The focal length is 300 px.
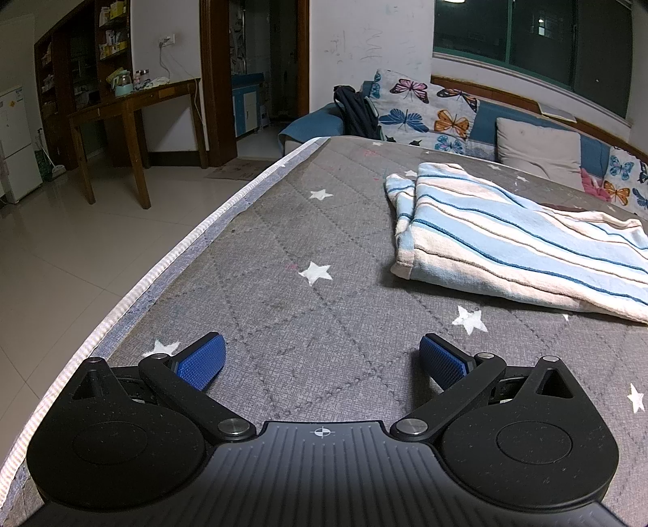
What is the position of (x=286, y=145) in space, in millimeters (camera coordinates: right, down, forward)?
(-156, -507, 1181)

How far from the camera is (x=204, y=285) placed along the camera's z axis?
0.199m

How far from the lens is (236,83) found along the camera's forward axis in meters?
2.498

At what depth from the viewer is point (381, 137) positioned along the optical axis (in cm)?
134.6

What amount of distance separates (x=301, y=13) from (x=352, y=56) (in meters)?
0.463

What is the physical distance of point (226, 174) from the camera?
2.164 metres

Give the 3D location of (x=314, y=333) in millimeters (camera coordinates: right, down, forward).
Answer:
(-5, 37, 170)

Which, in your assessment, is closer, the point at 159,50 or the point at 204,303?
the point at 204,303

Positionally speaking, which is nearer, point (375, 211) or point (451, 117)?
point (375, 211)

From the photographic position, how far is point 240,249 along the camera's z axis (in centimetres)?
23.3

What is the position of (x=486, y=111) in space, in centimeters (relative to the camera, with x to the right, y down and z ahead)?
(93.3, -89.8, 139.1)

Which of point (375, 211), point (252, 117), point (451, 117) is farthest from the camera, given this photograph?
point (252, 117)

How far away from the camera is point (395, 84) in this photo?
1.418 meters

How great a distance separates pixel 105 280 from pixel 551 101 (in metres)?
3.302

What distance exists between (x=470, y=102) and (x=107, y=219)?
2.385m

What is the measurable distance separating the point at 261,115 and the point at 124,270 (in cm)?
255.8

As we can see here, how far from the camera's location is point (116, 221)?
165.5cm

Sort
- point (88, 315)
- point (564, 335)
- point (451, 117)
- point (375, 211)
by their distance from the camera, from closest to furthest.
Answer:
point (564, 335) < point (375, 211) < point (88, 315) < point (451, 117)

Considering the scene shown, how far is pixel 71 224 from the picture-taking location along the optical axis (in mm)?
1661

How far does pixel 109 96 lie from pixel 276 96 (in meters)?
1.933

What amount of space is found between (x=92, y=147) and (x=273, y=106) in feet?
8.178

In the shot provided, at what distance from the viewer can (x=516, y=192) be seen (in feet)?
1.170

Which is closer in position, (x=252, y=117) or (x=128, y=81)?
(x=128, y=81)
